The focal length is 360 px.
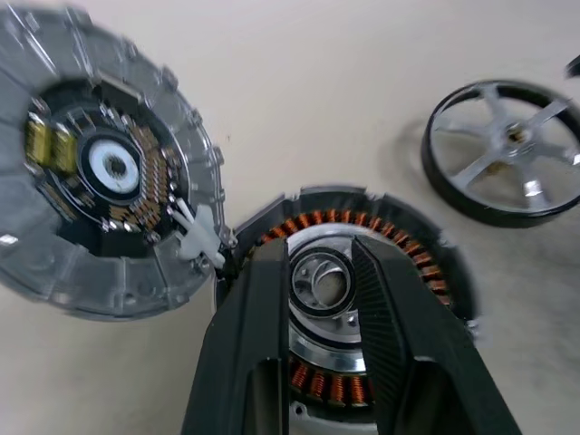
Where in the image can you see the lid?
(99,171)

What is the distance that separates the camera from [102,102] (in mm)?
112

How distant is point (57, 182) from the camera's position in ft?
0.30

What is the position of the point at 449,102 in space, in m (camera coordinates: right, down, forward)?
(0.089, -0.064, 0.196)

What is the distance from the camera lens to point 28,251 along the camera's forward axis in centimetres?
7.8

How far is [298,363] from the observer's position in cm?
11.4

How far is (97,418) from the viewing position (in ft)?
0.41

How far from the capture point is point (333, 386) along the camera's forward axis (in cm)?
11.0

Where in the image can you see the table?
(300, 99)

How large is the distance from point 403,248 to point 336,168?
76 mm

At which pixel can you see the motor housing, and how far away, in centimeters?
(399, 235), 14.7 centimeters

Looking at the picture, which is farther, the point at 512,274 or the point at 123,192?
the point at 512,274

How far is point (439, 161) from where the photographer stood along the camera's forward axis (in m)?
0.18

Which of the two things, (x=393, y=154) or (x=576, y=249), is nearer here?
(x=576, y=249)

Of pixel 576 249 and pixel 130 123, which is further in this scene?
pixel 576 249

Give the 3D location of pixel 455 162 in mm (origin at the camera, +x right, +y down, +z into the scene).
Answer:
(97, -33, 208)

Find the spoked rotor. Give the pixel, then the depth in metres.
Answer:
(502, 149), 0.175 metres

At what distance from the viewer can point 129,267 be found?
10.0cm

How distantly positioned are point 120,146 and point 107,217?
1.01 inches

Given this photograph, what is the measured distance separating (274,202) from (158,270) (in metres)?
0.06
